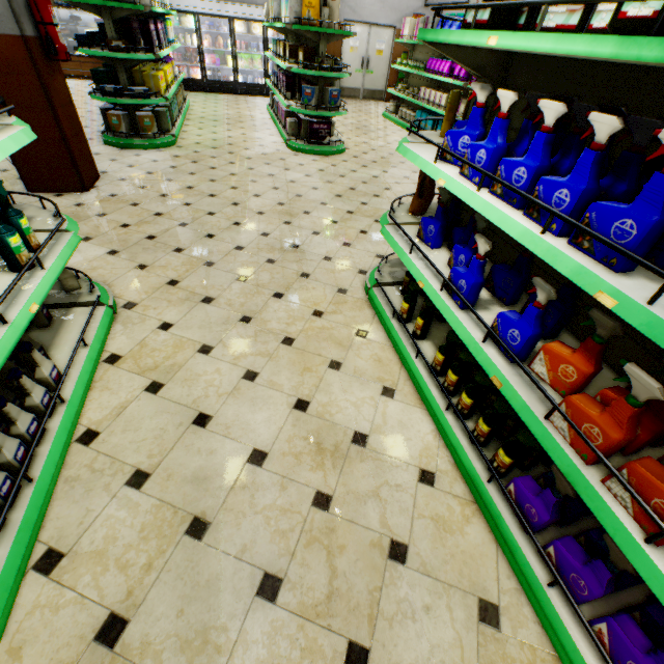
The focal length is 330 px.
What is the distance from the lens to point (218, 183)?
512 centimetres

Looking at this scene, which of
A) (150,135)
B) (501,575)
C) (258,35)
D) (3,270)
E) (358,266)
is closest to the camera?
(501,575)

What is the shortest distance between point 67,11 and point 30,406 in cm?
1537

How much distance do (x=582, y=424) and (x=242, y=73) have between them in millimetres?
14679

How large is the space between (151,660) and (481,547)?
152cm

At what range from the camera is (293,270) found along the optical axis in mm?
3457

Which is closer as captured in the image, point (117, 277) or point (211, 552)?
point (211, 552)

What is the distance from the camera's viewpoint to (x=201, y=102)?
32.7ft

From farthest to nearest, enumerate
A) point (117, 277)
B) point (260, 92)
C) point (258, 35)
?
point (260, 92) > point (258, 35) > point (117, 277)

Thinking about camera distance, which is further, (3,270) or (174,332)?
(174,332)

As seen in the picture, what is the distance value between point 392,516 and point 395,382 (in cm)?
93

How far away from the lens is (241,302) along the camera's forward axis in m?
2.98

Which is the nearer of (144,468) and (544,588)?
(544,588)

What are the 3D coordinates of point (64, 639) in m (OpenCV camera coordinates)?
(-1.05, 1.21, 1.30)

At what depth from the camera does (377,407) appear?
2264mm

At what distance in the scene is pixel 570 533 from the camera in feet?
5.33

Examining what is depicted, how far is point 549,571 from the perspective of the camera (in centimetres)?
150

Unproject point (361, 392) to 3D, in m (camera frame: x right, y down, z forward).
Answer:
(0.21, 0.43, 2.34)

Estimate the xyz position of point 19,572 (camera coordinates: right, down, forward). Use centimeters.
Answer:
(-133, 102, 141)

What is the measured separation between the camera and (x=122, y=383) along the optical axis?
2.22 metres

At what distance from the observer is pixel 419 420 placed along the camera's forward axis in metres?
2.21

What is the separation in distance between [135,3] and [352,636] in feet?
25.8

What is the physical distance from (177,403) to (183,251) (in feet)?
6.57
